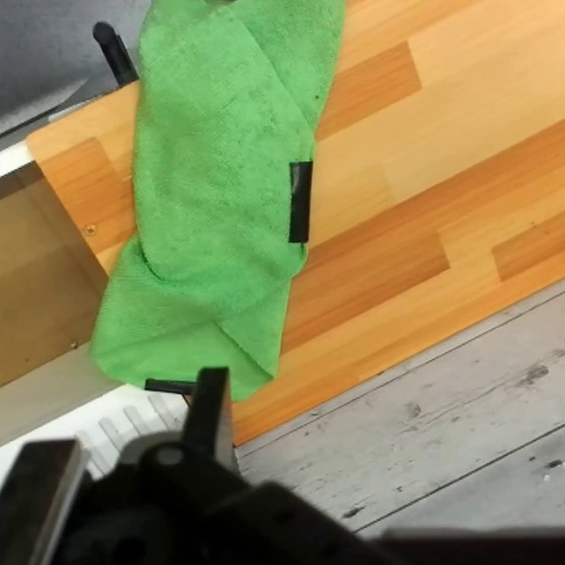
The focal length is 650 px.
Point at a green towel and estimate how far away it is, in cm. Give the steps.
Pixel: (238, 57)
Opposite edges: (134, 175), (289, 200)
Size in the image = sqrt((289 - 134)**2 + (200 - 175)**2) = 157 px
Actual size ~ 9.2 cm
Distance = focal length * actual size / size in the image = 650 * 9.2 / 157 = 38.1 cm
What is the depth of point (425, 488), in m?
0.349
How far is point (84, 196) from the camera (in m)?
0.377
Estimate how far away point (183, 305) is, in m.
0.405
